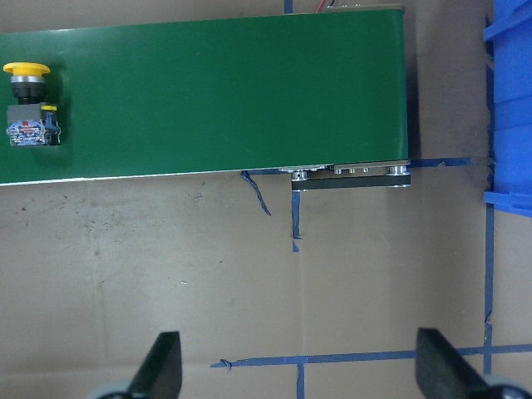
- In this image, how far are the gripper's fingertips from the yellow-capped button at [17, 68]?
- My estimate: 37.5 cm.
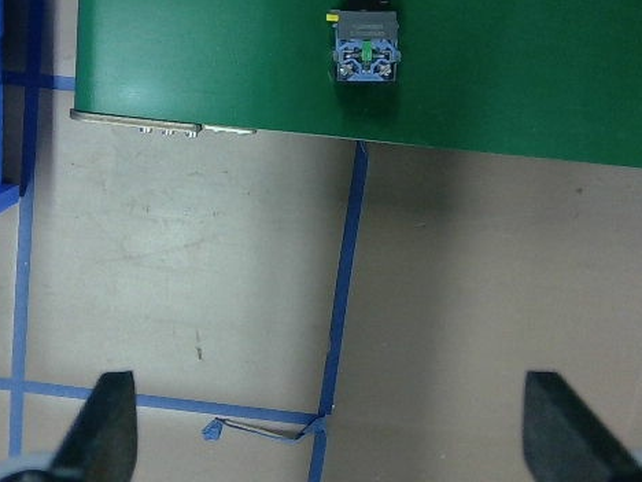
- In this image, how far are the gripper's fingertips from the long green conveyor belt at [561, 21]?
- My estimate: 29.7 cm.
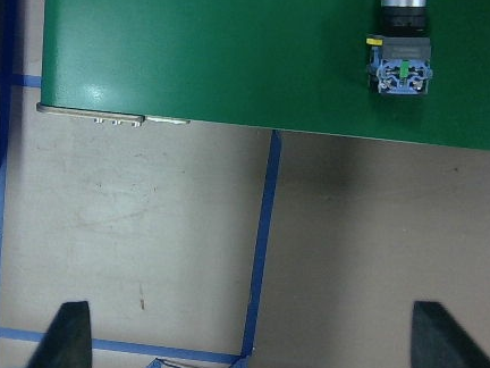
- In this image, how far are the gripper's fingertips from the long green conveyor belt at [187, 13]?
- My estimate: 26.1 cm.
